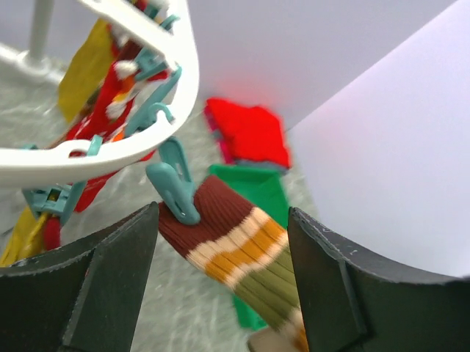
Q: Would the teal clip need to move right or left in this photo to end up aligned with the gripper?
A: right
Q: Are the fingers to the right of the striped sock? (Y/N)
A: N
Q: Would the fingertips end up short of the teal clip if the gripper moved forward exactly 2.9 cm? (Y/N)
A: N
